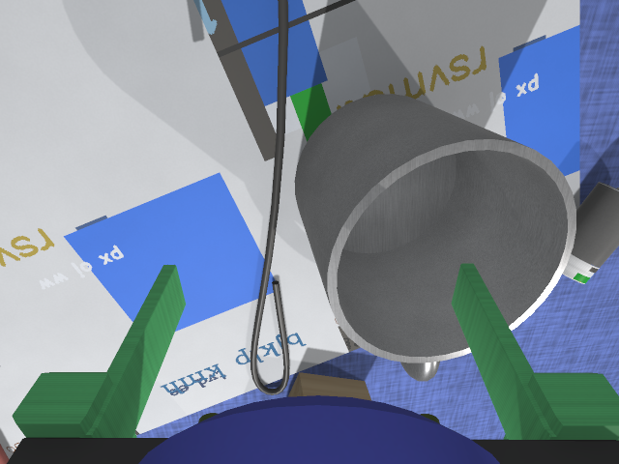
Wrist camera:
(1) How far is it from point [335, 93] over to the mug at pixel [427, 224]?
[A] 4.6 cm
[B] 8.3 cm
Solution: B
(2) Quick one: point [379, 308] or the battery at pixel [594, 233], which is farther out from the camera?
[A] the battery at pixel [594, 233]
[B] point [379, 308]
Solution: A
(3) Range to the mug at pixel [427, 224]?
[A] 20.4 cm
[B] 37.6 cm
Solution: A
